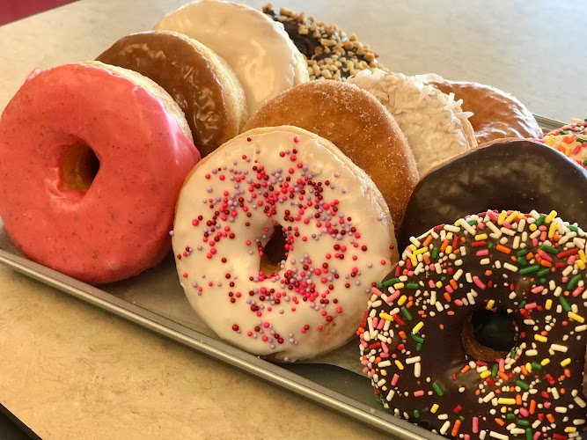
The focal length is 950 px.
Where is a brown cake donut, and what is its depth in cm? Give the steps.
Pixel: (349, 132)
Edge pixels: (288, 90), (416, 179)
Apparent span = √((416 − 288)² + (179 − 90)²) = 156 px
Physical span ≈ 6.7 cm
Distance from the camera = focal length × physical span / apparent span = 950 × 6.7 / 156 = 40.8 cm
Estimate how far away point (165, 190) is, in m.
0.400
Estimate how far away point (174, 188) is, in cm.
40.1
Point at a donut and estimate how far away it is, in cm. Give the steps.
Pixel: (297, 225)
Edge pixels: (259, 128), (303, 357)
Apparent span = √((303 − 259)² + (357 − 128)²) = 233 px
Physical span ≈ 9.3 cm
Distance from the camera = focal length × physical span / apparent span = 950 × 9.3 / 233 = 37.9 cm
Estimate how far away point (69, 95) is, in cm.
40.2
